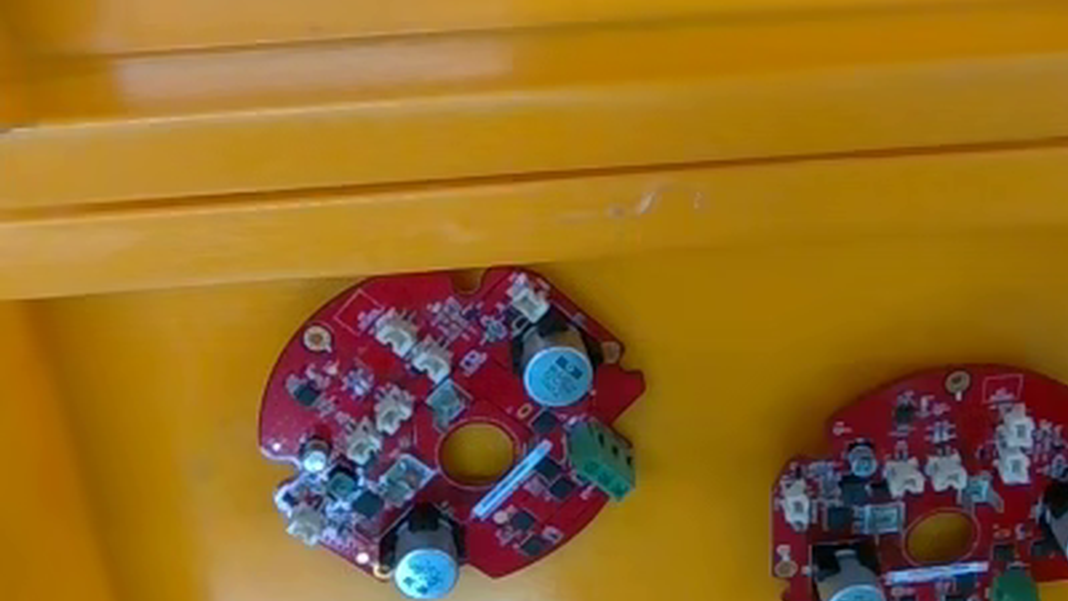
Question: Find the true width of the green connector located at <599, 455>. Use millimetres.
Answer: 19

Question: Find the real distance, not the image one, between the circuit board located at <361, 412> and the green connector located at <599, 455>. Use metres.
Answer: 0.059

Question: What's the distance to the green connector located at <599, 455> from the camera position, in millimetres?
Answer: 261

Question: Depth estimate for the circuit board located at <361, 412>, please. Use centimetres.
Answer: 25.7

